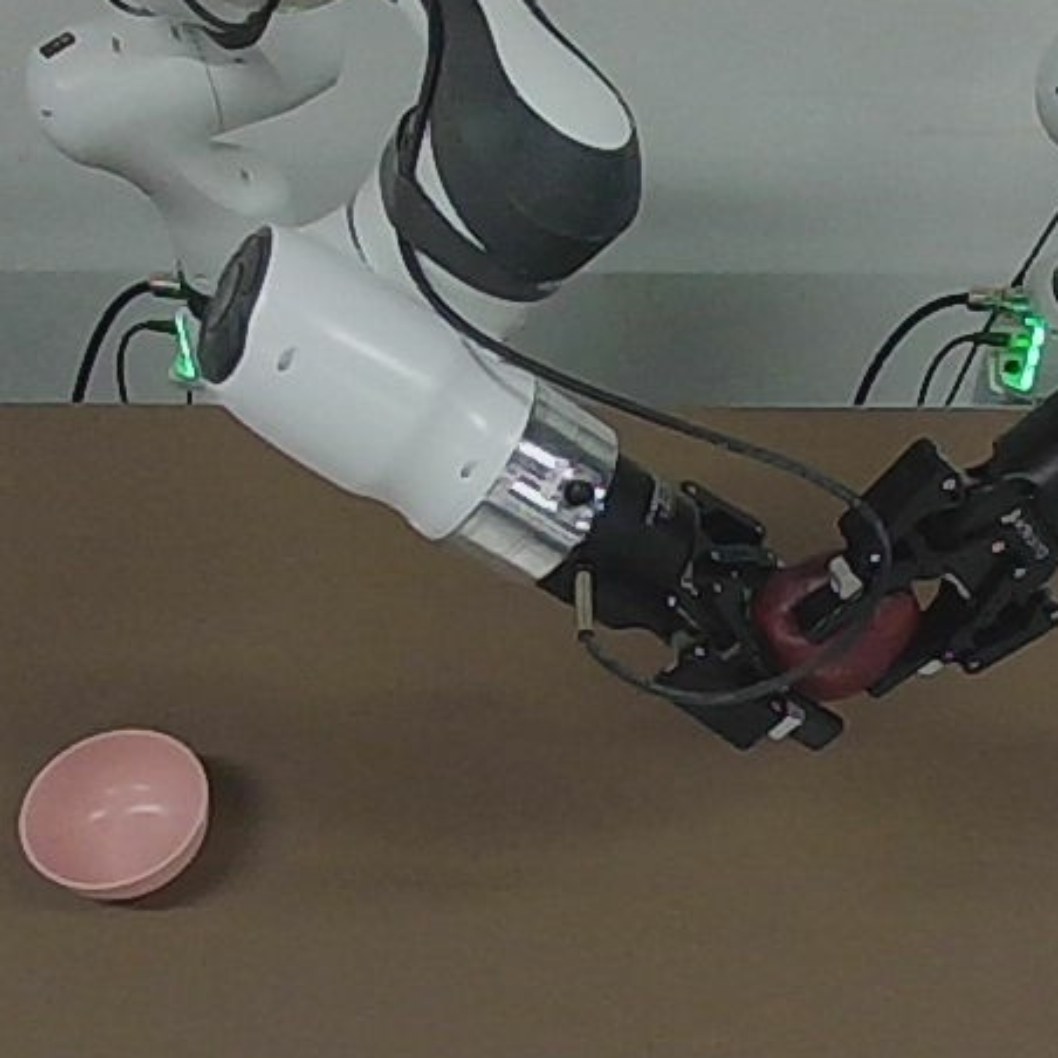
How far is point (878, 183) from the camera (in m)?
1.822
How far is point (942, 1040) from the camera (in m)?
0.909
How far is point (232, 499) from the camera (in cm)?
117.2
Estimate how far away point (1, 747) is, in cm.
102.3
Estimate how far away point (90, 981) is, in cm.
92.2
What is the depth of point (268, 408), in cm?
59.1
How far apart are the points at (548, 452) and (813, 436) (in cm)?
63.3
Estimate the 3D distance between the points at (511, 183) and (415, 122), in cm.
6.1
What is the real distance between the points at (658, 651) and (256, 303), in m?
0.555
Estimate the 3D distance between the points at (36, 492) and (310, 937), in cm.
48.2
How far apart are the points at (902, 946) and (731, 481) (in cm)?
42.7
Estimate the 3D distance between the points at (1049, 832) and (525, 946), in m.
0.370
